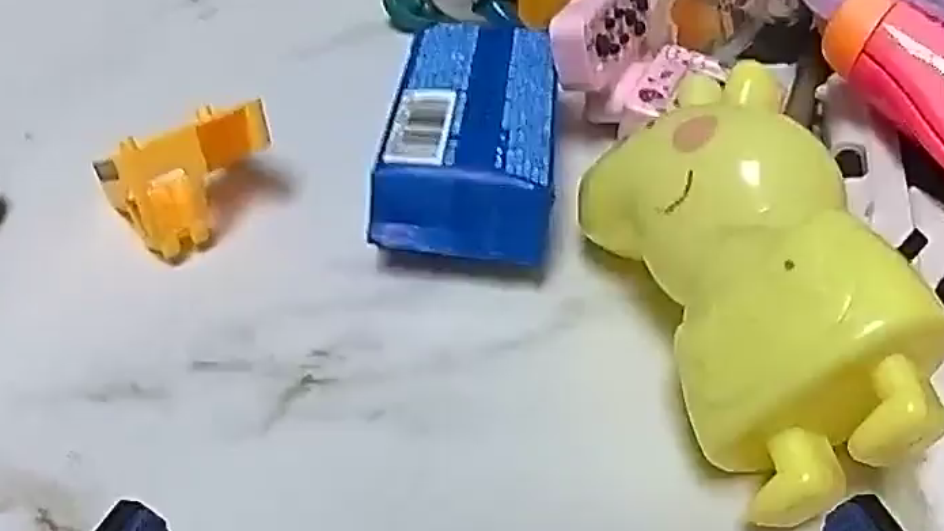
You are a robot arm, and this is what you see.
For a narrow frame that holds only half the photo, left or right, which half should go in so the yellow pig toy is excluded?
[1] left
[2] right
[1] left
Scanning this image left to right, as in English, would you reach the yellow pig toy after or before the centre?
[1] before
[2] after
[2] after
